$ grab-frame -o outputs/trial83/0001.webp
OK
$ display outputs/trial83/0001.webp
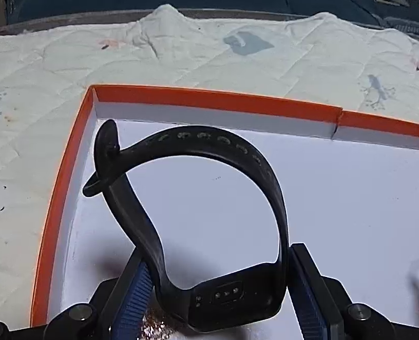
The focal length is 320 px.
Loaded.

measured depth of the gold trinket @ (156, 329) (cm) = 14.5
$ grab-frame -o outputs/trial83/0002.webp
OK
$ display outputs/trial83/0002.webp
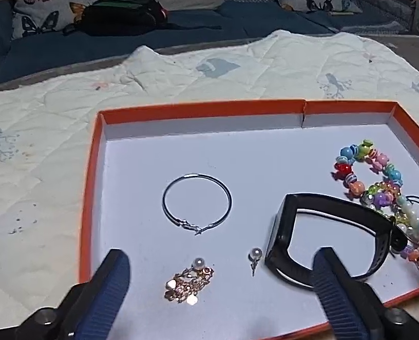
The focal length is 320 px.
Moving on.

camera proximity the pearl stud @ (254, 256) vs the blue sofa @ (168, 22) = pearl stud
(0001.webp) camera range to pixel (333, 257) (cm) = 18.2
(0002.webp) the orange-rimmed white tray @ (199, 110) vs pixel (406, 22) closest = orange-rimmed white tray @ (199, 110)
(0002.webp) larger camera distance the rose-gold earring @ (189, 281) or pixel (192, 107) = pixel (192, 107)
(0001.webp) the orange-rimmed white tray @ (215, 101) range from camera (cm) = 21.3
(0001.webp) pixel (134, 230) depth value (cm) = 9.8
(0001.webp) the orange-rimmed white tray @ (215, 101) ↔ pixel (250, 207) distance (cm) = 7.6
